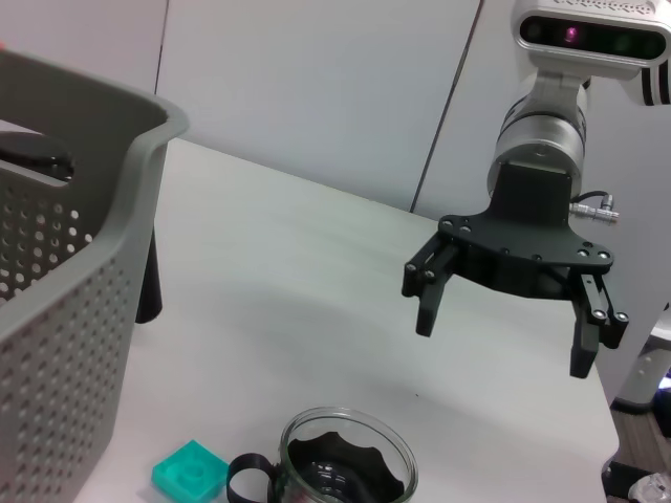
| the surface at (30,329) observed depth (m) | 0.21 |
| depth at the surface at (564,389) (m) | 0.55 |
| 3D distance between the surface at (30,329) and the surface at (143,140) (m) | 0.08 |
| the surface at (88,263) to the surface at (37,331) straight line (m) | 0.03 |
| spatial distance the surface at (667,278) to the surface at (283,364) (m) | 0.57 |
